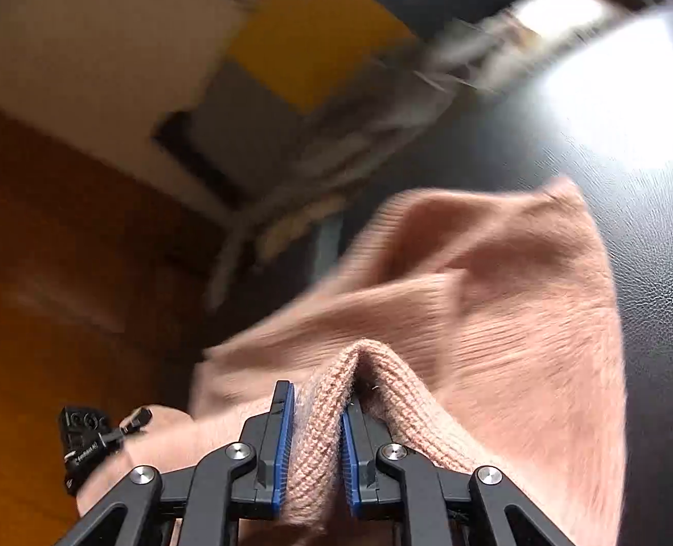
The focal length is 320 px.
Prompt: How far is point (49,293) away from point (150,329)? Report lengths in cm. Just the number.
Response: 44.9

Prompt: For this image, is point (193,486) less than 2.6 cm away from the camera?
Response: No

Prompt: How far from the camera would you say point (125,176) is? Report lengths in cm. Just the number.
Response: 124.8

